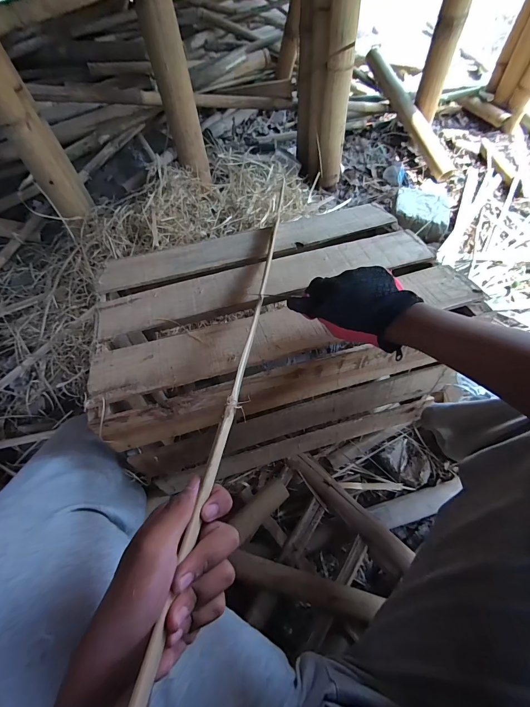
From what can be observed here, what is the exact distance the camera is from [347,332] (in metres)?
0.394

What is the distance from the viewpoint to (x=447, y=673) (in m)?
0.312

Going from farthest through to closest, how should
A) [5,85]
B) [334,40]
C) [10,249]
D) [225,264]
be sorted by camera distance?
[10,249] > [334,40] > [5,85] > [225,264]

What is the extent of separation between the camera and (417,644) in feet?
1.110

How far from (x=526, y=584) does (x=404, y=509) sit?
0.401 meters

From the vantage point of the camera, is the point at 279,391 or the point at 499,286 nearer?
the point at 279,391

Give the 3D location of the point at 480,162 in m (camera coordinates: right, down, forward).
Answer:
(0.950, -0.844, 1.383)

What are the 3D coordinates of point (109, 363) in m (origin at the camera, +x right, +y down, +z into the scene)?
(-0.226, 0.014, 0.457)

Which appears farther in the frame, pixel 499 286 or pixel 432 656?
pixel 499 286

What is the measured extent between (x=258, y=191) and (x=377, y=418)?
0.891 meters

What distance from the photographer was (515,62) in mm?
1362

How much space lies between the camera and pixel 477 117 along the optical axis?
1.560 metres

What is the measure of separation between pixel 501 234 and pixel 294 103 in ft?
3.131

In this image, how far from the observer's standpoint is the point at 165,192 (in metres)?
1.012

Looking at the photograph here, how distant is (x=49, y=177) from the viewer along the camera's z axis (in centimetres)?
90.9

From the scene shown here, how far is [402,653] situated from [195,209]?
3.769 ft

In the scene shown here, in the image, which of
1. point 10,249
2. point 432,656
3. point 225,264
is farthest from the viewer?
point 10,249

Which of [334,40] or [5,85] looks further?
[334,40]

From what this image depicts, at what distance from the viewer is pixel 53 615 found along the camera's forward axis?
0.250m

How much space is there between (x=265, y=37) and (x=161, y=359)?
1720mm

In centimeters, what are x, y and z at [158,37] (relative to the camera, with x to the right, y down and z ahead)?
(-28.0, -83.5, 82.8)

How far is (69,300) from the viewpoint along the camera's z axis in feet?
3.174

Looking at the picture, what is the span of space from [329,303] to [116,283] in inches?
15.59
